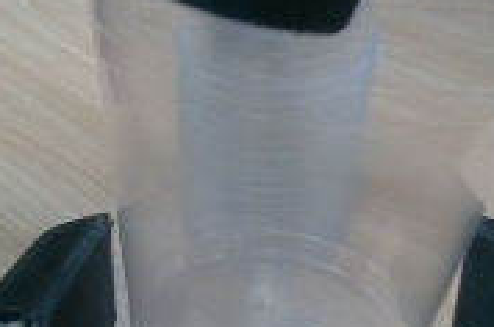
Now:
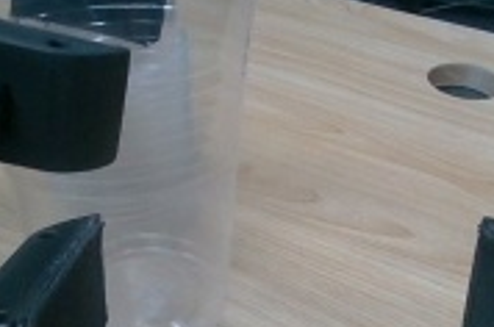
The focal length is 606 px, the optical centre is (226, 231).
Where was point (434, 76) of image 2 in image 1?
out of view
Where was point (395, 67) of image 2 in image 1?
out of view
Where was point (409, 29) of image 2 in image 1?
out of view
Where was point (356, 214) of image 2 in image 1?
out of view
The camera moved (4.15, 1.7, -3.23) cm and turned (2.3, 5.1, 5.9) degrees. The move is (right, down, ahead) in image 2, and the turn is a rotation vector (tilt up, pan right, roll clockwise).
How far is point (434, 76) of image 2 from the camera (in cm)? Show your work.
Same point in image 1: out of view, so can't triangulate
Depth by eye ≈ 41.9 cm
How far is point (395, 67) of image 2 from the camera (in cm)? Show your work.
Same point in image 1: out of view, so can't triangulate
Depth by eye ≈ 41.6 cm
